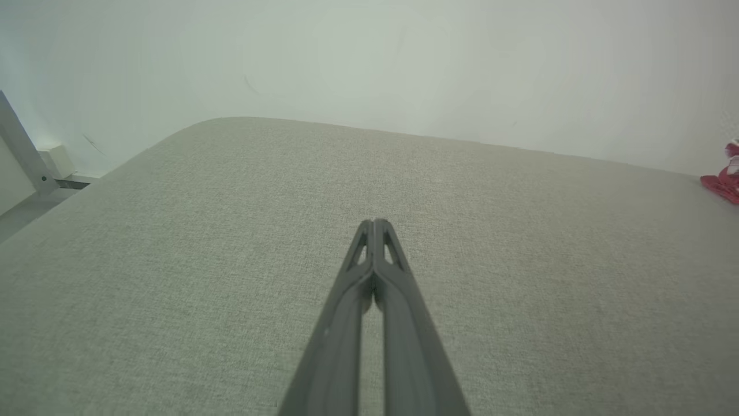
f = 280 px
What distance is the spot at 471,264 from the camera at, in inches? 9.0
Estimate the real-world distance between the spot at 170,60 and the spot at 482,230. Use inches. 27.8
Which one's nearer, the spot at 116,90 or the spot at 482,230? spot at 482,230
